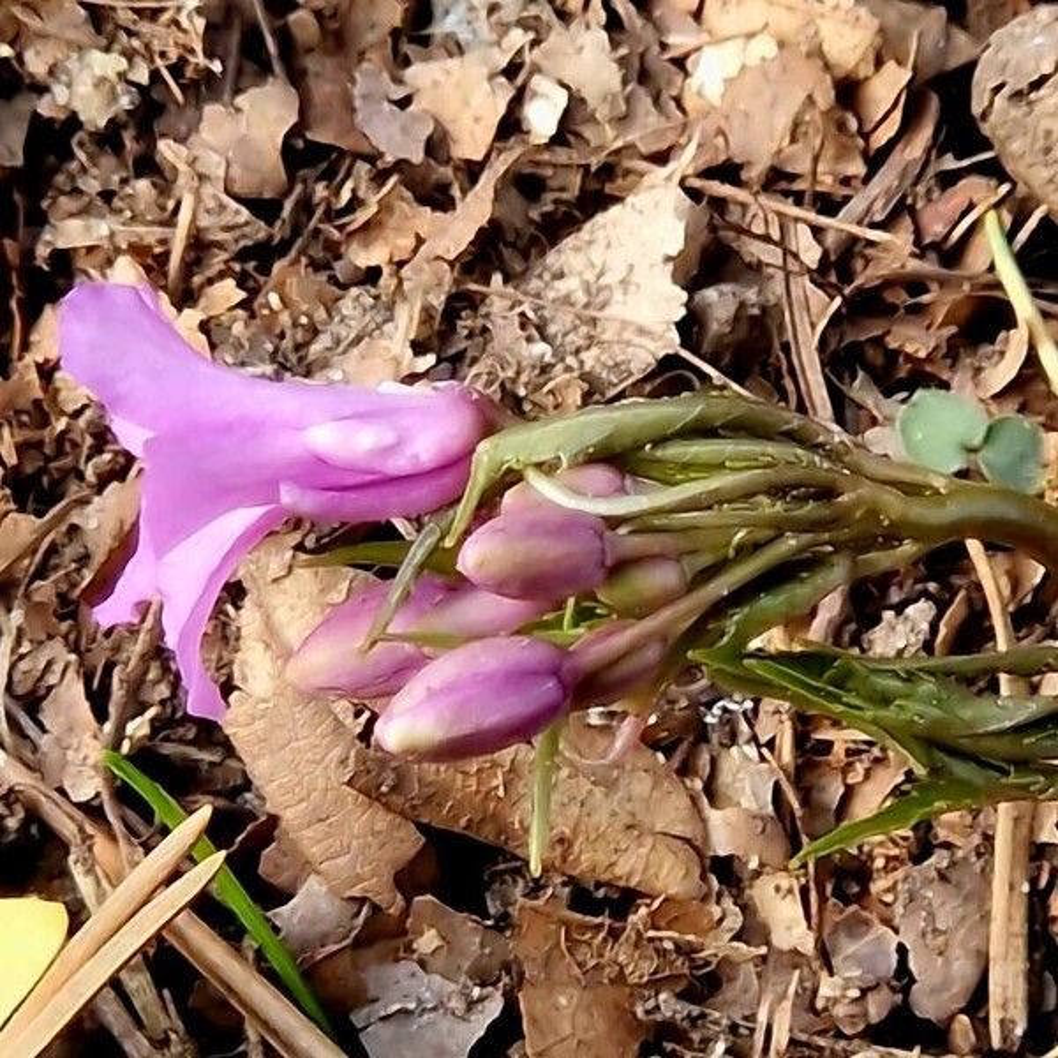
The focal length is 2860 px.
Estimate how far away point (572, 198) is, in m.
0.198
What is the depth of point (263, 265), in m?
0.197
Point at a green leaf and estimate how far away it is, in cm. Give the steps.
Location: (621, 436)
Edges: (473, 468), (826, 429)
Apparent span = sqrt((826 - 473)^2 + (468 - 429)^2) = 355 px
Actual span: about 1.6 cm
Distance from the camera = focal length * actual span / apparent span = 2860 * 1.6 / 355 = 12.9 cm
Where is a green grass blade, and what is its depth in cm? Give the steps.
Location: (226, 887)
Edges: (110, 750), (332, 1035)
Apparent span = sqrt((332 - 110)^2 + (1035 - 750)^2) = 361 px
Actual span: about 2.2 cm
Distance from the camera = focal length * actual span / apparent span = 2860 * 2.2 / 361 = 17.4 cm
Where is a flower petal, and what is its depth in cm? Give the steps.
Location: (186, 378)
Edges: (62, 339), (425, 409)
Apparent span = sqrt((425 - 62)^2 + (409 - 339)^2) = 370 px
Actual span: about 1.7 cm
Distance from the camera = focal length * actual span / apparent span = 2860 * 1.7 / 370 = 13.1 cm
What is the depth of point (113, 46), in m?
0.197
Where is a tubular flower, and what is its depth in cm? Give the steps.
Location: (244, 459)
Edges: (64, 367), (462, 487)
Apparent span = sqrt((462 - 64)^2 + (487 - 367)^2) = 416 px
Actual span: about 1.9 cm
Distance from the camera = focal length * actual span / apparent span = 2860 * 1.9 / 416 = 13.1 cm
